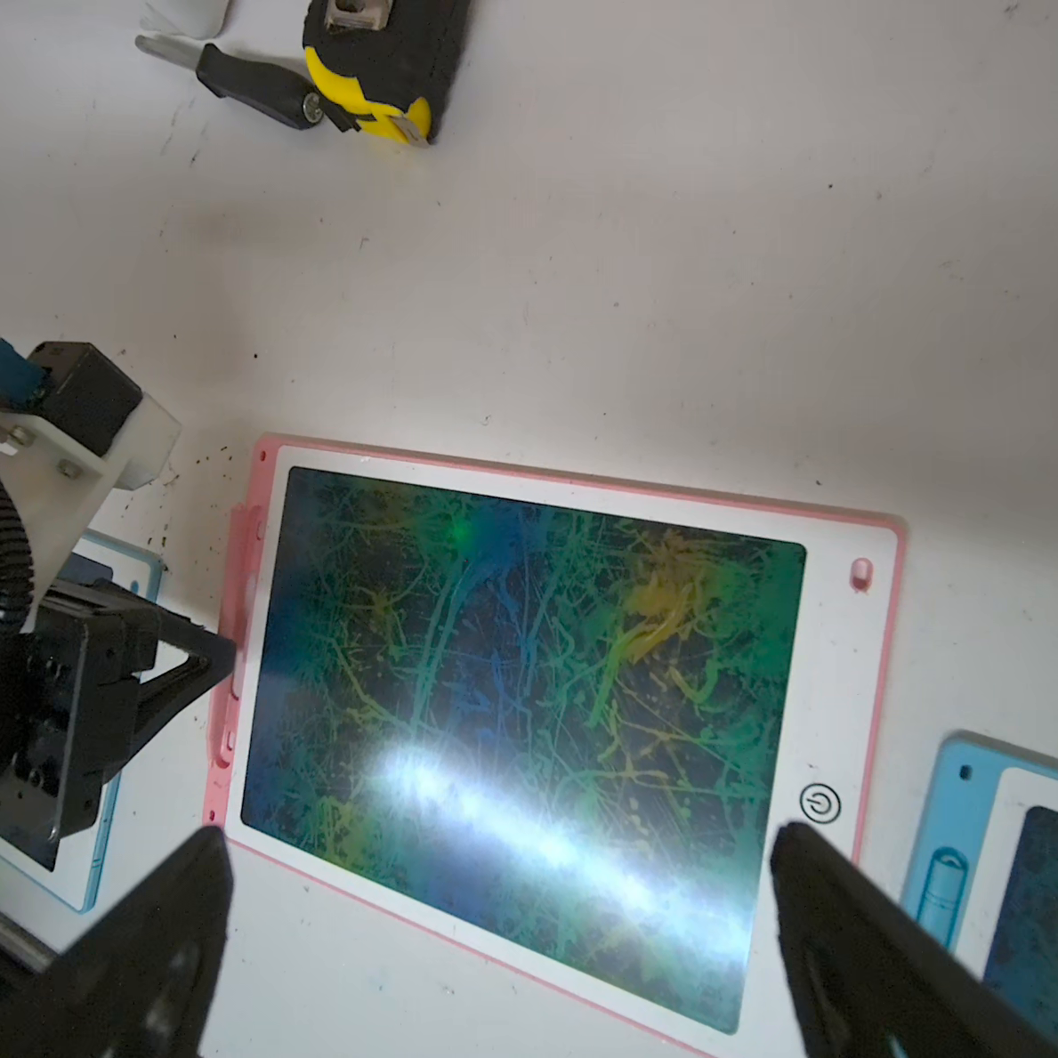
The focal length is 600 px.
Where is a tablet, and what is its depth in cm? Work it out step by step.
Position in the image: (554, 683)
Edge pixels: (220, 711), (864, 798)
Size in the image = √((864 − 220)² + (798 − 711)²) = 650 px
Actual size ≈ 28.0 cm
Distance = focal length × actual size / size in the image = 600 × 28.0 / 650 = 25.8 cm
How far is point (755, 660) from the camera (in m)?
0.22
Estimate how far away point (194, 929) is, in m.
0.09
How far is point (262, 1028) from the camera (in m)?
0.28
